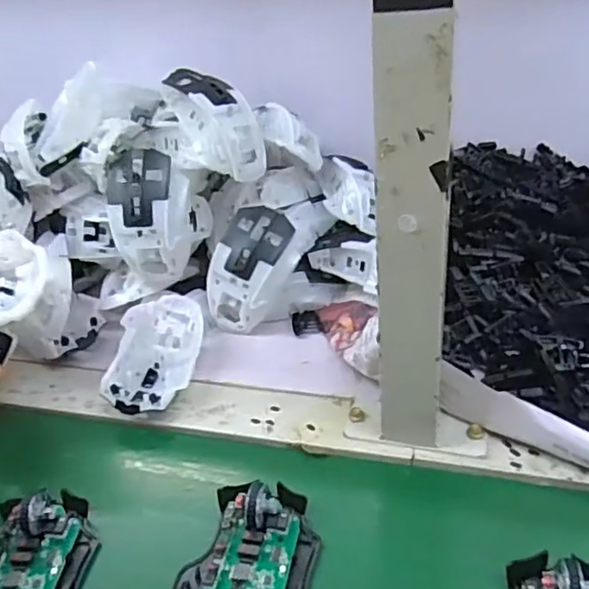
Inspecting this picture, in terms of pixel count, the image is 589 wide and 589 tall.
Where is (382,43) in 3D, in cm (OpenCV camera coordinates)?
(4.0, -11.5, 27.8)

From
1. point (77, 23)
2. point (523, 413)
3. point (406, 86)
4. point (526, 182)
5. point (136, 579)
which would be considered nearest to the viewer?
point (406, 86)

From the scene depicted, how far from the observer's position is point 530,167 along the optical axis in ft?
1.81

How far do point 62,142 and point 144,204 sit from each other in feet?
0.32

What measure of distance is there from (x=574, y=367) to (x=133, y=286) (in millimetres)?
364

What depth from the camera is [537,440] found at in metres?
0.40

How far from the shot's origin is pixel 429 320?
0.36m

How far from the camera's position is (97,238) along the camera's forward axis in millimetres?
549

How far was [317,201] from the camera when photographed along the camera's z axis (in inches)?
22.07

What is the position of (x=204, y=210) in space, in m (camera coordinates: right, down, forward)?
(-0.082, -0.077, 0.555)

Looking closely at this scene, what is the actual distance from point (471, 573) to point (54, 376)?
1.172ft

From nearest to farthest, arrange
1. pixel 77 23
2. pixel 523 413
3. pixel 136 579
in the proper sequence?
pixel 136 579
pixel 523 413
pixel 77 23

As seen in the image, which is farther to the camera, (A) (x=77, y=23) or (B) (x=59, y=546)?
(A) (x=77, y=23)

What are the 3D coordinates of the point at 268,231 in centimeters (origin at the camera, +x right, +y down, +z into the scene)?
(-2.2, -5.3, 51.3)

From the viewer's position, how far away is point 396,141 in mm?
302

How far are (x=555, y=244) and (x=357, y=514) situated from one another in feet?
0.93

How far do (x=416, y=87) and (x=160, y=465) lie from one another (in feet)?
0.98

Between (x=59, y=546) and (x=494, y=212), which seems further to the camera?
(x=494, y=212)

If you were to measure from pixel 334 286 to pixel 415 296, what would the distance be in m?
0.21

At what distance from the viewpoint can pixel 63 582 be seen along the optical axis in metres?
0.35

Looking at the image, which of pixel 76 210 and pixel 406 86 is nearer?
pixel 406 86

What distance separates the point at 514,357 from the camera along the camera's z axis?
477 millimetres

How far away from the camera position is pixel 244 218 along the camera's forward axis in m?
0.52
